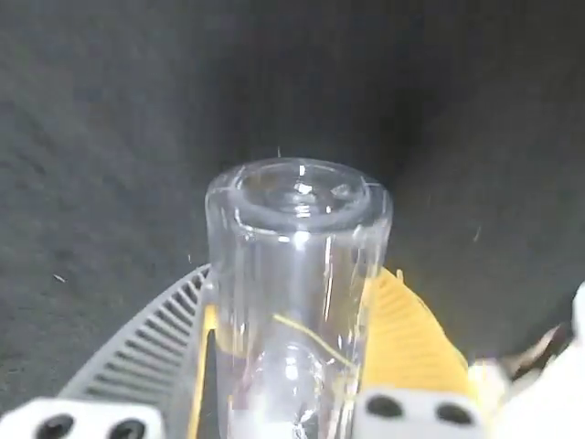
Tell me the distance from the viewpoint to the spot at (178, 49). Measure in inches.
4.5
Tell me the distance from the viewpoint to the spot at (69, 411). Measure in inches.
2.8
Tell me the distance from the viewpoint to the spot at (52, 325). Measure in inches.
6.2
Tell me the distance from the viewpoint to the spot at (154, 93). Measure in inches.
4.7
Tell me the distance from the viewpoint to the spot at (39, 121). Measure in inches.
4.7
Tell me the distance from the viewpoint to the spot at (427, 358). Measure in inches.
3.5
